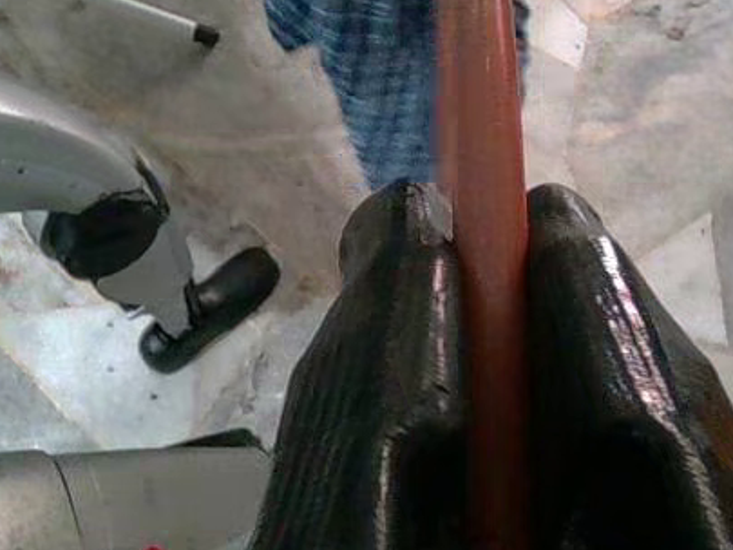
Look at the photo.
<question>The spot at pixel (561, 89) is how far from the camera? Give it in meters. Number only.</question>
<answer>0.870</answer>
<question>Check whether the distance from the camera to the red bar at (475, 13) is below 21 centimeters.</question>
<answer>Yes.</answer>
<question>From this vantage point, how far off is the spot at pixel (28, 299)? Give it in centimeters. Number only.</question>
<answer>90.6</answer>
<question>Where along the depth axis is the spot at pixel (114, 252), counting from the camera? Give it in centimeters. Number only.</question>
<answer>53.3</answer>
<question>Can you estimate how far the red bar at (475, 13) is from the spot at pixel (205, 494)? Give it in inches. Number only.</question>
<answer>14.3</answer>
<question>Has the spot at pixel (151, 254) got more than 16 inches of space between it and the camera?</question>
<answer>Yes.</answer>
